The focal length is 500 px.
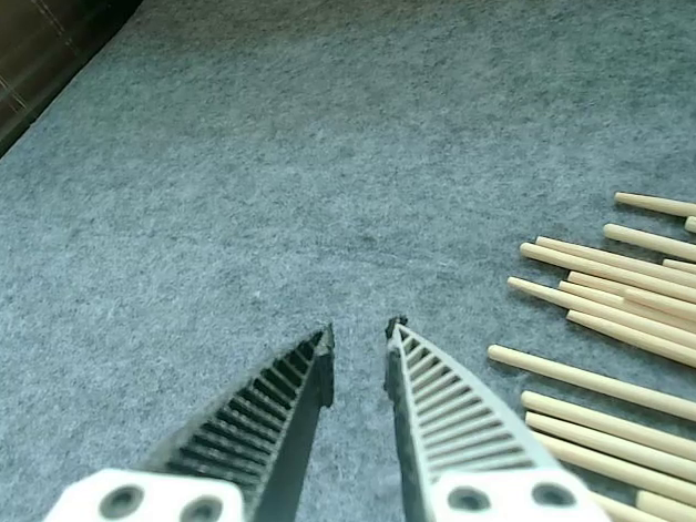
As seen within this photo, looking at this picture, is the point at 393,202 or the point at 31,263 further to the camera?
the point at 31,263

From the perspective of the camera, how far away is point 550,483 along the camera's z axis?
0.076 m

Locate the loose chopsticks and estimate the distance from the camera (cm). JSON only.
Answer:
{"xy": [614, 316], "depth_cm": 17.9}

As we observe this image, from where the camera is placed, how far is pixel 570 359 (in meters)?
0.181

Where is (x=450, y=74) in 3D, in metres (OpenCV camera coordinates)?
(0.060, -0.109, 0.293)

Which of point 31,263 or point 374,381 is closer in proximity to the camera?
point 374,381

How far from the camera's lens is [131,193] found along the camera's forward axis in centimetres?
33.0

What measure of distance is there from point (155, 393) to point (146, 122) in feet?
0.750

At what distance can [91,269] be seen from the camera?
0.297 metres

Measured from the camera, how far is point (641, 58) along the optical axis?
252 millimetres

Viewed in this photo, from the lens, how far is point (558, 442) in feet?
0.533

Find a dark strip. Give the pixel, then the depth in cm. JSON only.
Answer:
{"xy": [38, 51], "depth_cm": 47.9}

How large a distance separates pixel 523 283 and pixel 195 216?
18.9 cm

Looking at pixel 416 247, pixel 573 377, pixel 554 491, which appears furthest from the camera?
pixel 416 247

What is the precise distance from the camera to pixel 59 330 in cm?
27.6

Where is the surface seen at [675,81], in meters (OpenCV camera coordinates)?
(0.155, -0.085, 0.236)

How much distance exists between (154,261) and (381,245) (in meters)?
0.134

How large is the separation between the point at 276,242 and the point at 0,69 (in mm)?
379

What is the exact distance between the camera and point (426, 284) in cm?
21.7
